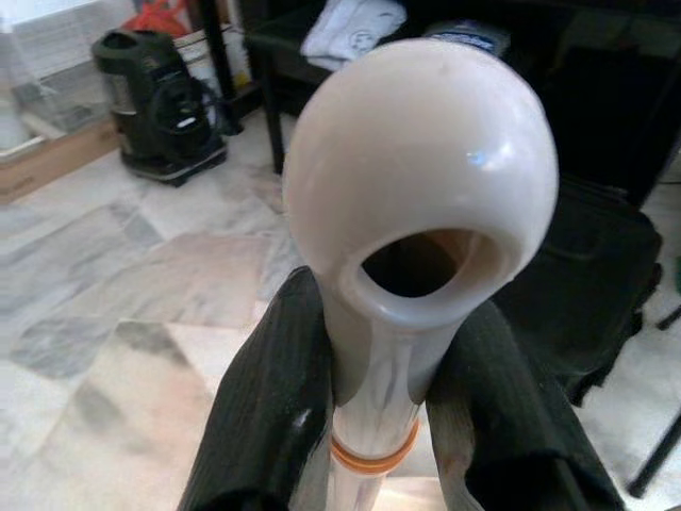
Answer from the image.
Would you say the point at (2, 224) or the point at (303, 47) is farther from the camera? point at (2, 224)
How far does the point at (120, 112) lie from the point of view of this shot, in mm? Just the number. 1252
What's the distance between the point at (2, 224) and the point at (383, 377), in mm? Just the number. 1542
Let me know the depth of the point at (34, 344). (Unit: mm) Just the number. 979
Work out how far the point at (383, 377) is from the camera's viewpoint. (Unit: mm) Just the number. 69
Measure how far the point at (303, 47) and the point at (34, 344) are from each other. (Unit: mm) Just the number. 916
How far does the camera sit from the point at (246, 283), in mm? Just the number. 1095
